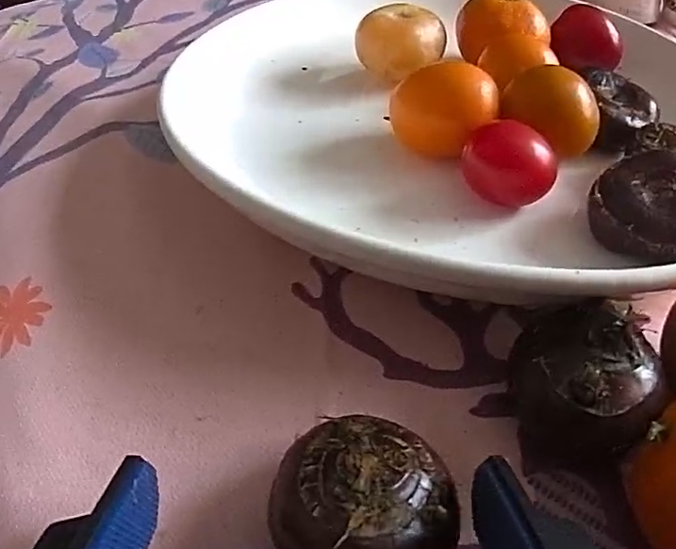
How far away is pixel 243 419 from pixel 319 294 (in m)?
0.047

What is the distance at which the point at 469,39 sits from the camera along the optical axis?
25.3cm

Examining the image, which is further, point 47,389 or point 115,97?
point 115,97

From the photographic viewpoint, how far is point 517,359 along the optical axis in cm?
13.8

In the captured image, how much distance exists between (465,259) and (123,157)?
0.169 meters

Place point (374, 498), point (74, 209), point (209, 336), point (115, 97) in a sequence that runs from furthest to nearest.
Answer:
point (115, 97)
point (74, 209)
point (209, 336)
point (374, 498)

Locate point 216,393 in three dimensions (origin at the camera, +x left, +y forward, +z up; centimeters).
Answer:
(3.3, 15.1, -3.2)

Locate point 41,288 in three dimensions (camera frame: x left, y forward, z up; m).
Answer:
(0.102, 0.182, -0.003)

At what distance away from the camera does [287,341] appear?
0.536 feet

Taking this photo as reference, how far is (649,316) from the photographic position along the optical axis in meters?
0.164

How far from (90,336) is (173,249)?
43 mm

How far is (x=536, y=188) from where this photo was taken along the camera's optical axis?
0.180 m

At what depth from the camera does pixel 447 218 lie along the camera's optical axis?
0.188 meters

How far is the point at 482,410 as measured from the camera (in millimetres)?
145

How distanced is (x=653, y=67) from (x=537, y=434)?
0.228 metres

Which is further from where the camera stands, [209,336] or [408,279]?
[209,336]

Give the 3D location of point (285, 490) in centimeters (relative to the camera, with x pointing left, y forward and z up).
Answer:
(1.0, 11.0, -4.3)

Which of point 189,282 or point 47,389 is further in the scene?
point 189,282

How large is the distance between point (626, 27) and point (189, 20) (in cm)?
27.8

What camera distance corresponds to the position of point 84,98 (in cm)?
28.6

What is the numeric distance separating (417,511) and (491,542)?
1.6 cm

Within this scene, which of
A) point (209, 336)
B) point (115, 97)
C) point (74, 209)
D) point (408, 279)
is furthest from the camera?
point (115, 97)

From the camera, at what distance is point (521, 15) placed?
0.789 ft
